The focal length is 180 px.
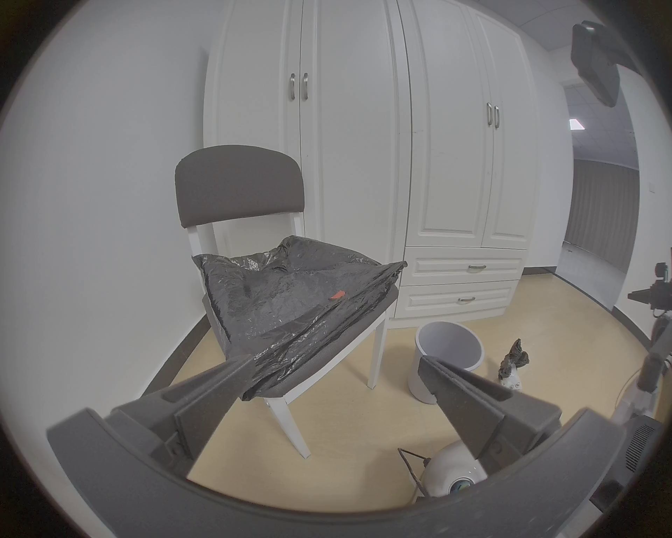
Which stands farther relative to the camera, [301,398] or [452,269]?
[452,269]

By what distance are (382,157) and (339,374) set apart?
833 mm

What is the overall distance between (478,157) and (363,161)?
497 millimetres

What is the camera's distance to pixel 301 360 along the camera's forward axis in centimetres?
22.1

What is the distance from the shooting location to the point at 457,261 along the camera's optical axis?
73.3 centimetres

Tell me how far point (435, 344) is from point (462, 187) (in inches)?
24.86

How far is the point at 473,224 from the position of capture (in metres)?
0.665

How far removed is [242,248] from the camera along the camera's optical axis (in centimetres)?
70.9

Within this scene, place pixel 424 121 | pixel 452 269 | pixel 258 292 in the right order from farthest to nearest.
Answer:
pixel 452 269, pixel 424 121, pixel 258 292

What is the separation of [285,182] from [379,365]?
666 mm

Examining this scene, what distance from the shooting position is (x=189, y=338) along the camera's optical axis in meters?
0.719

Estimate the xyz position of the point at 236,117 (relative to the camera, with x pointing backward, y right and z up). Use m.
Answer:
(-0.497, -0.364, 0.562)

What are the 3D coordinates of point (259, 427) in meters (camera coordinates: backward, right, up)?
(-0.448, -0.244, -0.512)

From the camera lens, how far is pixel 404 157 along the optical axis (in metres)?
0.569

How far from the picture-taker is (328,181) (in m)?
0.609

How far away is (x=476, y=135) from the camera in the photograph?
509 millimetres

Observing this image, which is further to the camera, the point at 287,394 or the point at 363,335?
the point at 363,335

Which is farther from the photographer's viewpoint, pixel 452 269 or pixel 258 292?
pixel 452 269

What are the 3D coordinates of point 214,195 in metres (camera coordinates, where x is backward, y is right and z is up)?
(-0.382, -0.300, 0.185)

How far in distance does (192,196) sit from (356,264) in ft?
1.419

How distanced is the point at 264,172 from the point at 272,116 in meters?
0.262

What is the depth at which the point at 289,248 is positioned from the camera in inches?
20.80

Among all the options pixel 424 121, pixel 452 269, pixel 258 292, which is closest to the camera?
pixel 258 292
